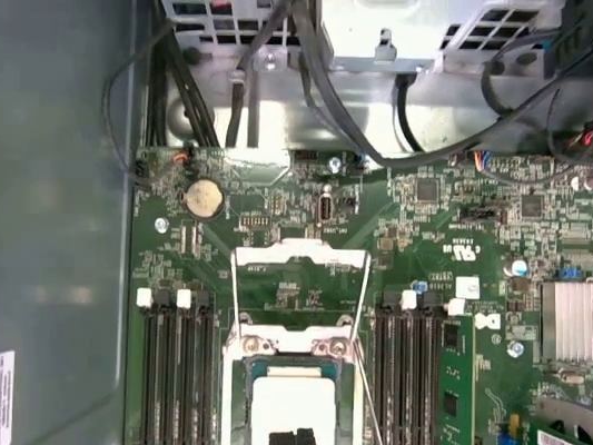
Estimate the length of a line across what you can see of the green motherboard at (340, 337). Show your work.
Actual span ≈ 22.7 cm
Endpoints: (128, 332), (561, 344)
Span in the image = √((561 - 128)² + (344 - 332)²) = 433 px
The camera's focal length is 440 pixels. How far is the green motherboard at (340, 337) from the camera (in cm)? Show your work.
Distance = focal length · actual span / span in the image = 440 · 22.7 / 433 = 23.1 cm
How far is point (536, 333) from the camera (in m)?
0.239
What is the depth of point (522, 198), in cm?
24.3
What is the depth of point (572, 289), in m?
0.231
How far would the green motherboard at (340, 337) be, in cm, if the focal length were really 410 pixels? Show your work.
Distance = focal length · actual span / span in the image = 410 · 22.7 / 433 = 21.5 cm
